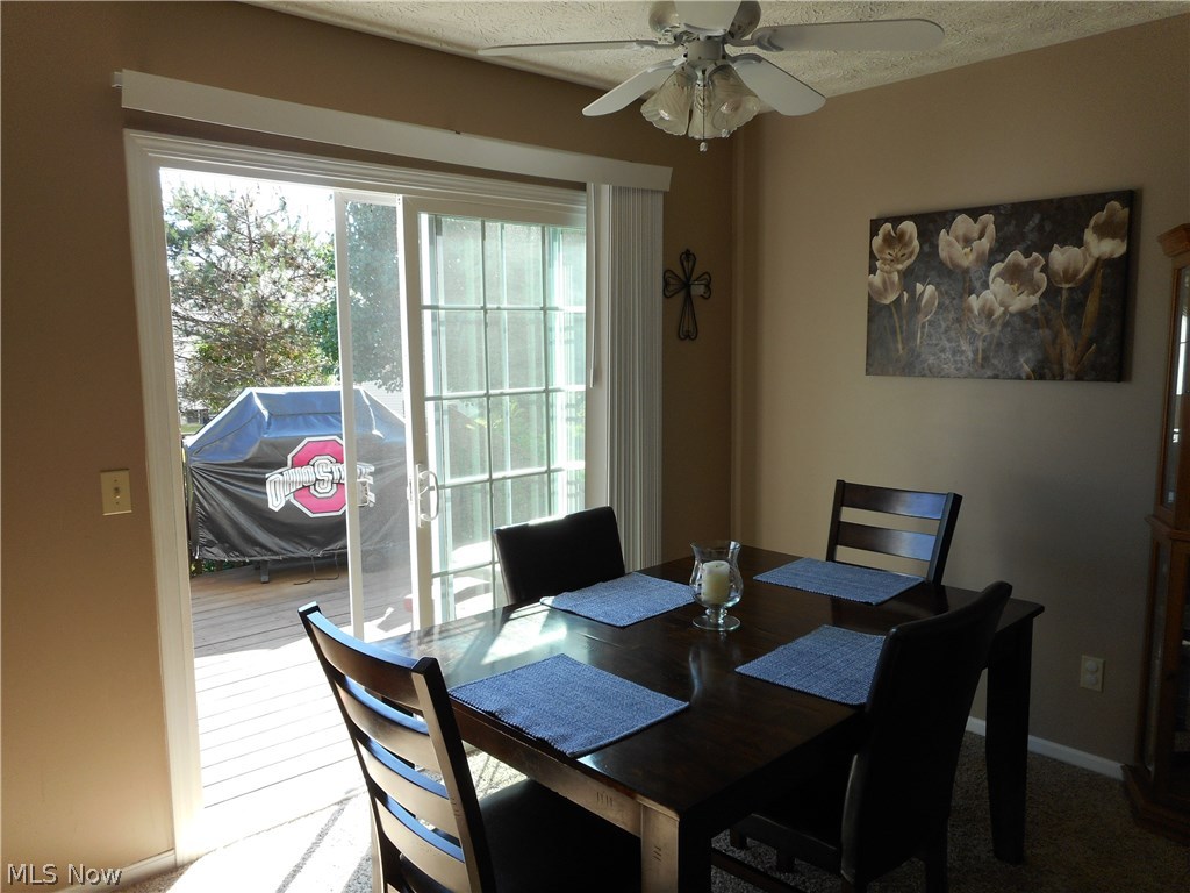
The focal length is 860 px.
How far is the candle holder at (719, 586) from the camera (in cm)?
228.8
